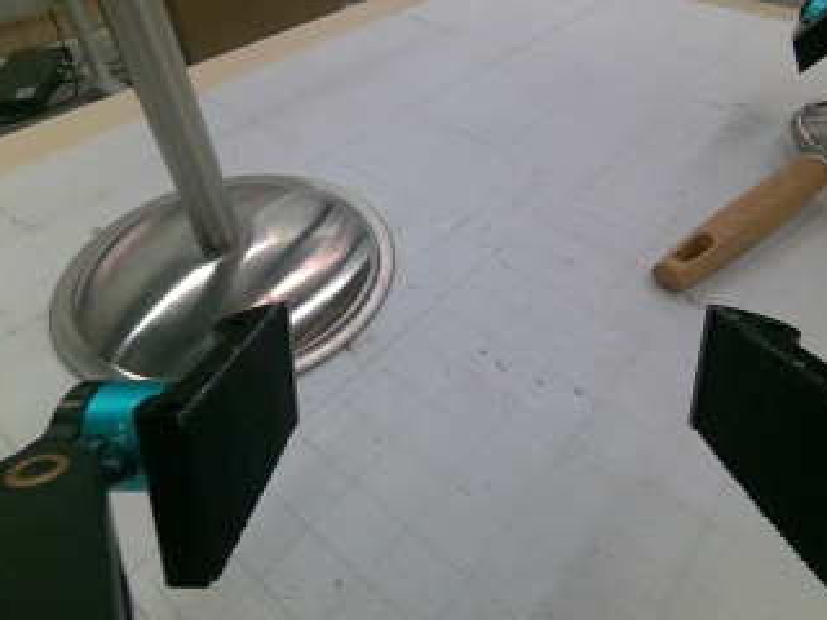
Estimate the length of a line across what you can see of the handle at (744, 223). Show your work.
Physical span ≈ 2.0 cm
Edge pixels: (731, 205), (757, 240)
Apparent span = √((757 - 731)² + (240 - 205)²) = 44 px
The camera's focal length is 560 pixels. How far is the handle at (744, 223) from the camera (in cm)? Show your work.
Distance from the camera = focal length · physical span / apparent span = 560 · 2.0 / 44 = 25.5 cm
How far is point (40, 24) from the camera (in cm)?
194.1
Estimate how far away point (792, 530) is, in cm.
7.9
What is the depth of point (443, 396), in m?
0.208
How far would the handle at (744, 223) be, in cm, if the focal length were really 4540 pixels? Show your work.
Distance from the camera = focal length · physical span / apparent span = 4540 · 2.0 / 44 = 206.4 cm
